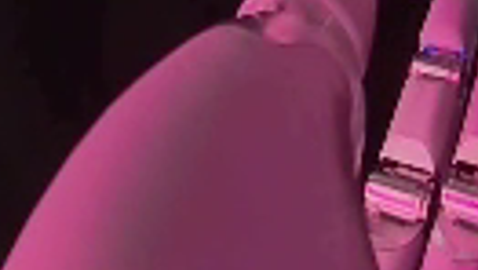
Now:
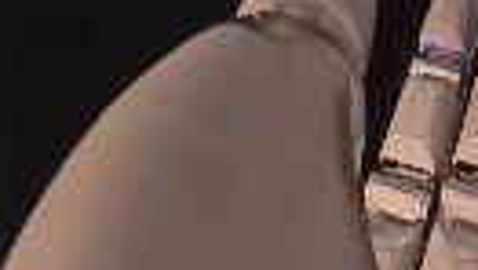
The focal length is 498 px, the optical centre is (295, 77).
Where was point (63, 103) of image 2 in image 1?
[69, 70]
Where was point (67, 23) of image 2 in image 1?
out of view
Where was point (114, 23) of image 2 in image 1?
out of view
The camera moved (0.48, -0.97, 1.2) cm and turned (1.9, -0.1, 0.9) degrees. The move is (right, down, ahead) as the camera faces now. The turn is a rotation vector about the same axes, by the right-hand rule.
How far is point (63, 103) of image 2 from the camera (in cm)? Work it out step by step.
Same point in image 1: (69, 70)
Lens distortion: too large to triangulate
Depth ≈ 61.3 cm
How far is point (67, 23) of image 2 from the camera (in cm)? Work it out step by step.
Same point in image 1: out of view, so can't triangulate
Depth ≈ 64.0 cm
